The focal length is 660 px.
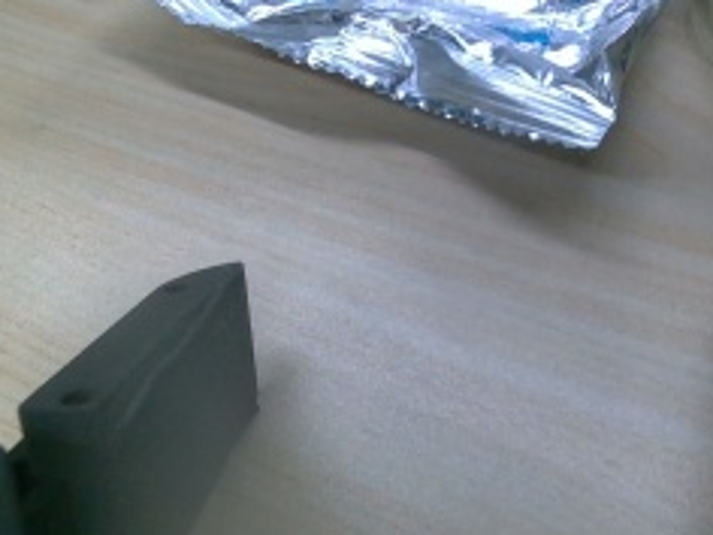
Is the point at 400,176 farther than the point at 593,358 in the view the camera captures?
Yes

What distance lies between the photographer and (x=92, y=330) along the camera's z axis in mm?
118

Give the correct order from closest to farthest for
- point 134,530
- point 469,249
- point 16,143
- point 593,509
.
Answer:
1. point 134,530
2. point 593,509
3. point 469,249
4. point 16,143

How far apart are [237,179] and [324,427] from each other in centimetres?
5.1

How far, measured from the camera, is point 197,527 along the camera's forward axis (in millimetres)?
99

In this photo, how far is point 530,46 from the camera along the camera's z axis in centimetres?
11.6

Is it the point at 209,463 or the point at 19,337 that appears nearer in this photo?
the point at 209,463

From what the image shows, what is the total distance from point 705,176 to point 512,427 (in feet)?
0.200

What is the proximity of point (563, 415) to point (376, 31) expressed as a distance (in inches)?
3.03

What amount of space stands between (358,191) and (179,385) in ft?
0.200

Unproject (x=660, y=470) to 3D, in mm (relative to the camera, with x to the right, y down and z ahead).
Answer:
(46, 31, 94)

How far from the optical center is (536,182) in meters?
0.120

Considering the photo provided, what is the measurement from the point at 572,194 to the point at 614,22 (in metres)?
0.035

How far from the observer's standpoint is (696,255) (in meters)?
0.109

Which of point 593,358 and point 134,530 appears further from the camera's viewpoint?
point 593,358

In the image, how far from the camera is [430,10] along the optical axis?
0.422 feet

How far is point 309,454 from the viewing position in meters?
0.103

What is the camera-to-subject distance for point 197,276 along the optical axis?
87 millimetres

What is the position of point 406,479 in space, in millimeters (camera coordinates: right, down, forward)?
(8, 32, 99)

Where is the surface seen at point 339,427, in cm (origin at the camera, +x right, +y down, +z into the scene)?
(-0.2, 2.5, 10.4)

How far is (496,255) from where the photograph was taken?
0.114 metres

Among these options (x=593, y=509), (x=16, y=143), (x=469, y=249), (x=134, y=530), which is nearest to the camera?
(x=134, y=530)

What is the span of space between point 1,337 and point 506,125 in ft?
0.306
